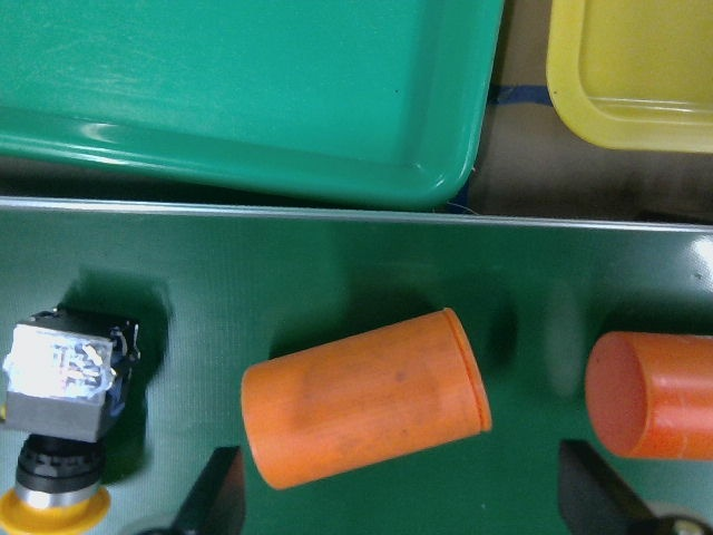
**I want the one farther from the camera, pixel (652, 187) or pixel (234, 517). Reply in plain English.**
Probably pixel (652, 187).

**What's the range from the camera to pixel (486, 198)? Reply in plain English.**
That's 10.4 in.

**Give me the range from the camera to pixel (148, 79). Reply in plain English.**
About 9.5 in.

**Distance of pixel (550, 465) from the lens? Reply in plain English.**
8.5 in or so.

**Depth reading at pixel (574, 56)? Reply in plain English.**
About 8.7 in.

**How far off is pixel (238, 20) from whoever took this picture? Reply in plain English.**
I'd say 9.4 in.

**Estimate, in the real 3D scene, the distance from pixel (550, 465) to pixel (234, 517). Reply in plain English.**
Somewhere around 5.5 in.

